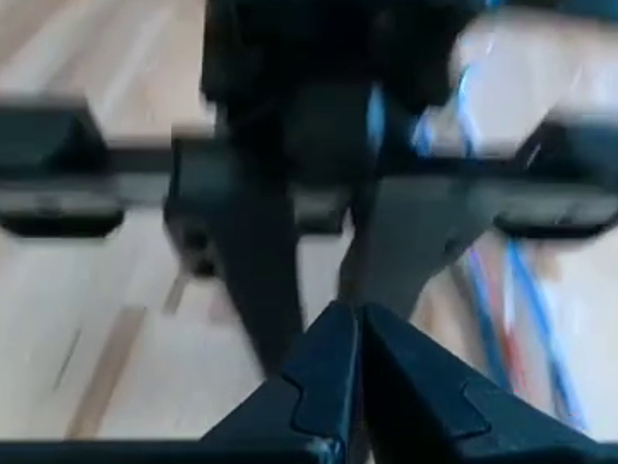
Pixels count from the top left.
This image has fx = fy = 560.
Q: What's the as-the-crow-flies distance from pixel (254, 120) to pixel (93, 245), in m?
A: 0.117
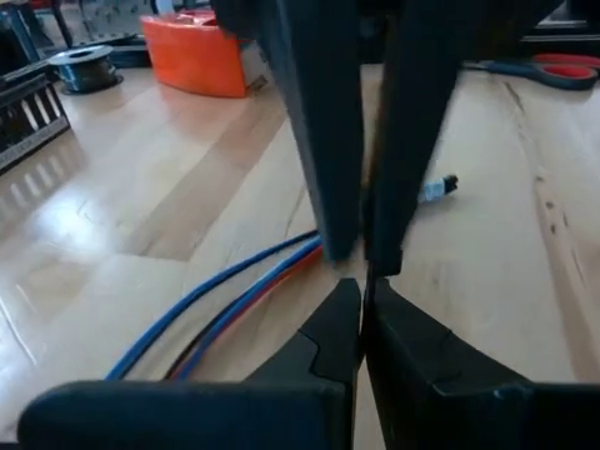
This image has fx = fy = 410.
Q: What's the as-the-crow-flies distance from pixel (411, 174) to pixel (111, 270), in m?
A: 0.180
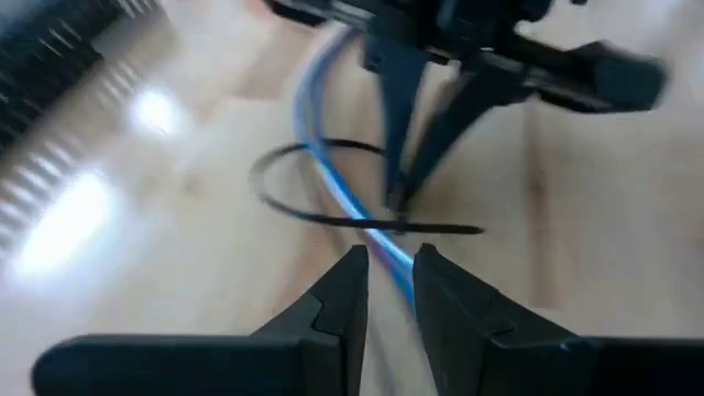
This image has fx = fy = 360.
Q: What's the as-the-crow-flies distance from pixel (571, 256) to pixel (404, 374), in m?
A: 0.095
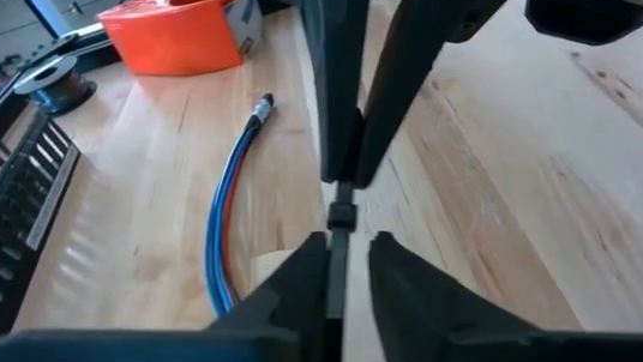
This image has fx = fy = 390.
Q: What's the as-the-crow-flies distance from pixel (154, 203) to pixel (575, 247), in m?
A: 0.239
